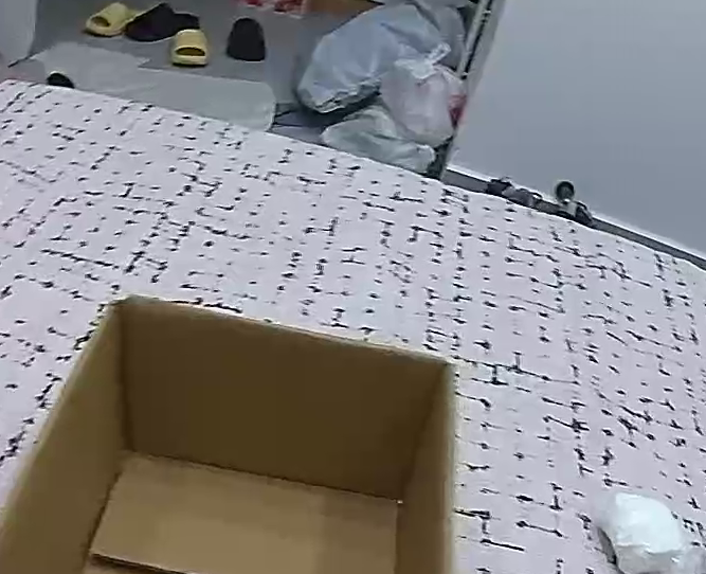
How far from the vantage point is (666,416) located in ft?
1.728

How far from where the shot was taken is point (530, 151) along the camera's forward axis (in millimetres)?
1651

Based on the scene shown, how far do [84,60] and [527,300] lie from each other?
5.430ft

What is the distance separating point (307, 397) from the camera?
1.137ft

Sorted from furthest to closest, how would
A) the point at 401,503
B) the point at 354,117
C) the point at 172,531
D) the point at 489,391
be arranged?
the point at 354,117, the point at 489,391, the point at 401,503, the point at 172,531

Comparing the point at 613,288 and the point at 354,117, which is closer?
the point at 613,288

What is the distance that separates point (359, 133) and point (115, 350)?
144.1 cm

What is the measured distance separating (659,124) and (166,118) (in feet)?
3.830

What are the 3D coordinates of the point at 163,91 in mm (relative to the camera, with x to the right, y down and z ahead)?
(-452, -481, 1827)

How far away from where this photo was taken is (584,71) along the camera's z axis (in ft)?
5.013

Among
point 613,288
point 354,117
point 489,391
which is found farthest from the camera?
point 354,117

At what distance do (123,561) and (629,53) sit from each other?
1.462 metres

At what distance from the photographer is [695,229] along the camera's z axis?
65.05 inches

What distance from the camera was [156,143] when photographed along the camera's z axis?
68.6 centimetres

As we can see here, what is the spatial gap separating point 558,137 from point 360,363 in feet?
4.589

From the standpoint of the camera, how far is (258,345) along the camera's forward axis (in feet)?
1.101

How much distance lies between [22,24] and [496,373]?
5.729 ft

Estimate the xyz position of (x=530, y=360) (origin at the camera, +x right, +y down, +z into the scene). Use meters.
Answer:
(0.123, 0.049, 0.536)

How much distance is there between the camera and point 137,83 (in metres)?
1.836

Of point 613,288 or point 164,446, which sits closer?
point 164,446

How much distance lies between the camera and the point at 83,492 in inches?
12.25

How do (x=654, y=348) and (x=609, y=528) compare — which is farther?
(x=654, y=348)

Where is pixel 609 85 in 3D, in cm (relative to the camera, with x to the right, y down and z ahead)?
(51.2, -43.1, 153.2)
